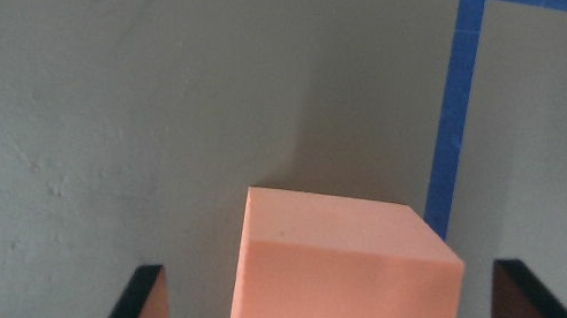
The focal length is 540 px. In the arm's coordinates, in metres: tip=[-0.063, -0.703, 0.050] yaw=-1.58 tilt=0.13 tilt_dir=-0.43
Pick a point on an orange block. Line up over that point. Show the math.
Orange block: at (346, 277)
Going straight down, the gripper lands at: (325, 275)
Error right in the picture ≈ 0.005 m
Error up in the picture ≈ 0.003 m
Picture right, in the arm's axes = (cos(yaw), sin(yaw)) = (cos(-1.58), sin(-1.58)) = (-0.009, -1.000)
Picture up, in the arm's axes = (-sin(yaw), cos(yaw)) = (1.000, -0.009)
Move = error right × picture right + error up × picture up = 0.005 × (-0.009, -1.000) + 0.003 × (1.000, -0.009) = (0.003, -0.005) m
Goal = tip + move = (-0.063, -0.703) + (0.003, -0.005) = (-0.060, -0.708) m
Distance to move = √(0.003² + (-0.005)²) = 0.006 m
Lined up already (within 0.02 m)? 0.006 < 0.02, so yes
